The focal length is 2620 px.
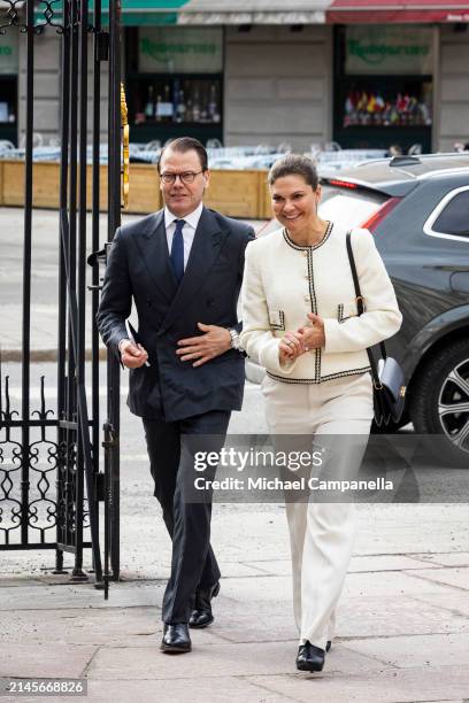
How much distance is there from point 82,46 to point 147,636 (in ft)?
8.68

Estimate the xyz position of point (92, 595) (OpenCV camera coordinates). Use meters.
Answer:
(-0.58, 0.99, 10.62)

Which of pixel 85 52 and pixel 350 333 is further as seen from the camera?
pixel 85 52

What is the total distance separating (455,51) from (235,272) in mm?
44325

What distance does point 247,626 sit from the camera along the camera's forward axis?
32.4ft

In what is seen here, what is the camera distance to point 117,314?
9.89 meters

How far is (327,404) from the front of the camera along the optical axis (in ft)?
29.9

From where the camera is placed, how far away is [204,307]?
378 inches

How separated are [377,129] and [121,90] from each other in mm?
44100

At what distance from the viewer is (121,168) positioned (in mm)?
10647

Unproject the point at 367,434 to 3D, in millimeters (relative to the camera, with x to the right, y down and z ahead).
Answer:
(465, 292, 9180)

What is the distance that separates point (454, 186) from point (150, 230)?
636cm

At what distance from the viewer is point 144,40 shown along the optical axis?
56561mm

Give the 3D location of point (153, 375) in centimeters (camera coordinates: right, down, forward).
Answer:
(-30, 9, 967)

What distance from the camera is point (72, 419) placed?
11.3m

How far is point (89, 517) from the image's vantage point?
11519 millimetres

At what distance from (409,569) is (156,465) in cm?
205

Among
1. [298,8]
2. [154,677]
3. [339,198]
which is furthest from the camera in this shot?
[298,8]

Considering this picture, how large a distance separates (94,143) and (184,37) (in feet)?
149

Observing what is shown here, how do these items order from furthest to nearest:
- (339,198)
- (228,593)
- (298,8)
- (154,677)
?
(298,8), (339,198), (228,593), (154,677)

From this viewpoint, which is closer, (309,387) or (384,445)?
(309,387)

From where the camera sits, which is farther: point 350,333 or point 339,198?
point 339,198

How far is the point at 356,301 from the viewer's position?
9.17m
